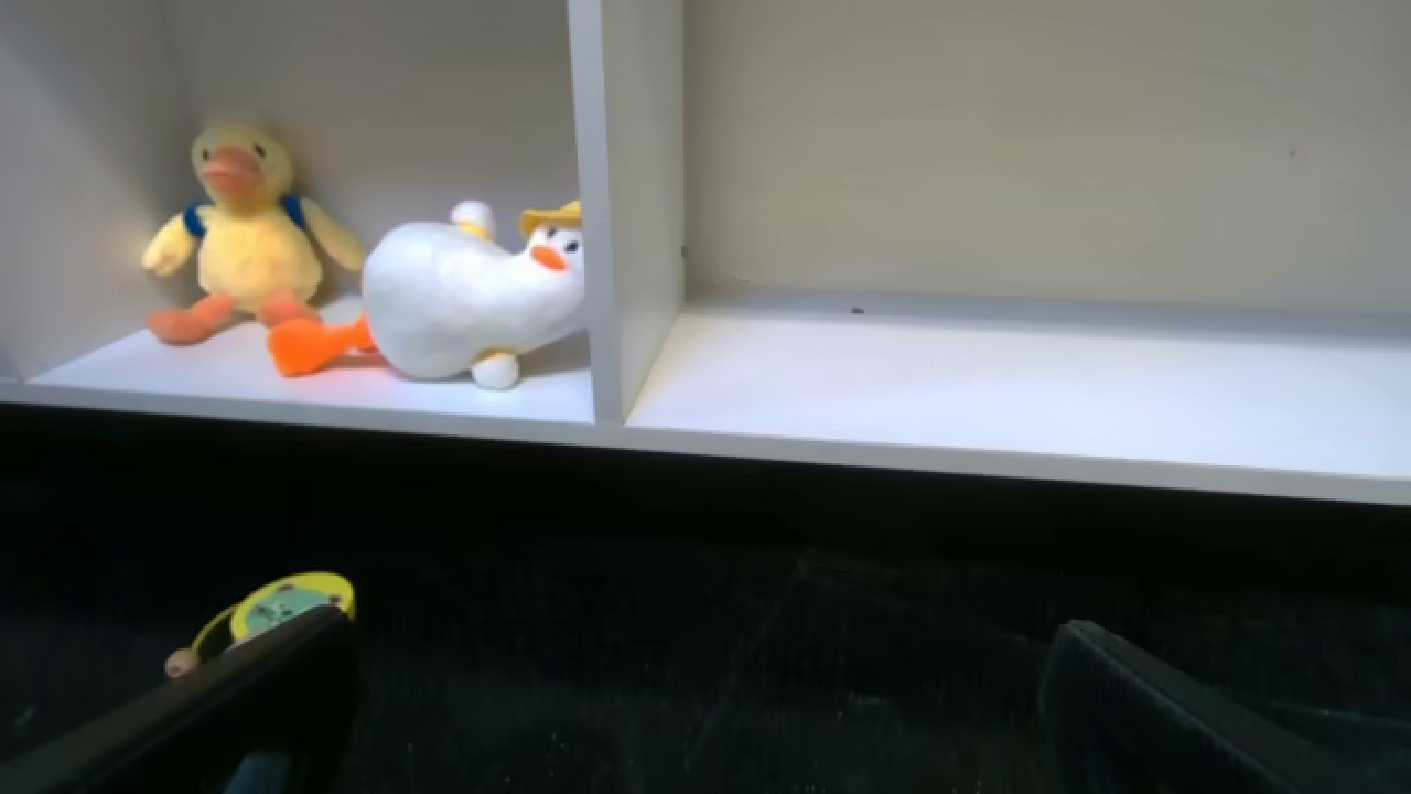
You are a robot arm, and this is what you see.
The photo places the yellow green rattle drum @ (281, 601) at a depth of 0.333 m.
